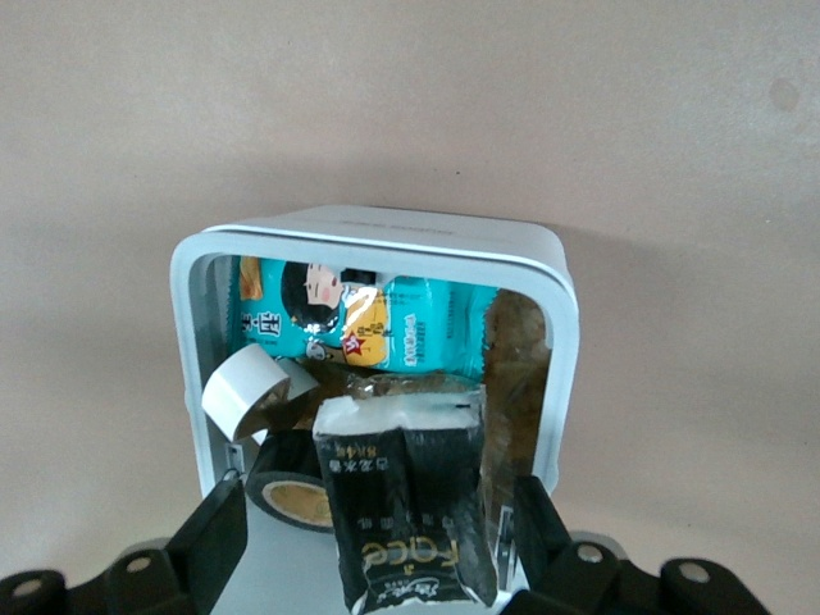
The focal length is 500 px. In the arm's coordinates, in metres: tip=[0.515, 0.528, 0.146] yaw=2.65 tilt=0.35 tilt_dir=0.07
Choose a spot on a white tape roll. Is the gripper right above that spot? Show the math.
White tape roll: pixel (245, 392)
Going straight down, the gripper lands at: (380, 490)
Gap right in the image: about -0.055 m
Gap up in the image: about 0.023 m
Image right, in the arm's axes = (cos(yaw), sin(yaw)) = (cos(2.65), sin(2.65)) = (-0.882, 0.472)
Image up, in the arm's axes = (-sin(yaw), cos(yaw)) = (-0.472, -0.882)
Move = gap right * image right + gap up * image up = -0.055 * (-0.882, 0.472) + 0.023 * (-0.472, -0.882) = (0.038, -0.046) m
Goal = tip + move = (0.515, 0.528) + (0.038, -0.046) = (0.553, 0.482) m
Distance to move = sqrt(0.038^2 + (-0.046)^2) = 0.060 m
Lined up (within 0.02 m)? 0.060 >= 0.02, so no
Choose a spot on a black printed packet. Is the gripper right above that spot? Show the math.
Black printed packet: pixel (404, 500)
Going straight down, the gripper lands at: (380, 490)
Gap right in the image: about 0.011 m
Gap up in the image: about 0.003 m
Image right, in the arm's axes = (cos(yaw), sin(yaw)) = (cos(2.65), sin(2.65)) = (-0.882, 0.472)
Image up, in the arm's axes = (-sin(yaw), cos(yaw)) = (-0.472, -0.882)
Move = gap right * image right + gap up * image up = 0.011 * (-0.882, 0.472) + 0.003 * (-0.472, -0.882) = (-0.011, 0.003) m
Goal = tip + move = (0.515, 0.528) + (-0.011, 0.003) = (0.504, 0.531) m
Distance to move = sqrt((-0.011)^2 + 0.003^2) = 0.011 m
Lined up (within 0.02 m)? 0.011 < 0.02, so yes
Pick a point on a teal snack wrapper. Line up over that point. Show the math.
Teal snack wrapper: pixel (365, 320)
Going straight down, the gripper lands at: (380, 490)
Gap right in the image: about -0.018 m
Gap up in the image: about 0.045 m
Image right, in the arm's axes = (cos(yaw), sin(yaw)) = (cos(2.65), sin(2.65)) = (-0.882, 0.472)
Image up, in the arm's axes = (-sin(yaw), cos(yaw)) = (-0.472, -0.882)
Move = gap right * image right + gap up * image up = -0.018 * (-0.882, 0.472) + 0.045 * (-0.472, -0.882) = (-0.005, -0.048) m
Goal = tip + move = (0.515, 0.528) + (-0.005, -0.048) = (0.510, 0.480) m
Distance to move = sqrt((-0.005)^2 + (-0.048)^2) = 0.048 m
Lined up before the move (within 0.02 m)? 0.048 >= 0.02, so no
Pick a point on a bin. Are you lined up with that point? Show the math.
Bin: pixel (383, 237)
Going straight down, the gripper lands at: (380, 490)
Gap right in the image: about -0.009 m
Gap up in the image: about 0.078 m
Image right, in the arm's axes = (cos(yaw), sin(yaw)) = (cos(2.65), sin(2.65)) = (-0.882, 0.472)
Image up, in the arm's axes = (-sin(yaw), cos(yaw)) = (-0.472, -0.882)
Move = gap right * image right + gap up * image up = -0.009 * (-0.882, 0.472) + 0.078 * (-0.472, -0.882) = (-0.029, -0.073) m
Goal = tip + move = (0.515, 0.528) + (-0.029, -0.073) = (0.486, 0.455) m
Distance to move = sqrt((-0.029)^2 + (-0.073)^2) = 0.079 m
Lined up (within 0.02 m)? 0.079 >= 0.02, so no
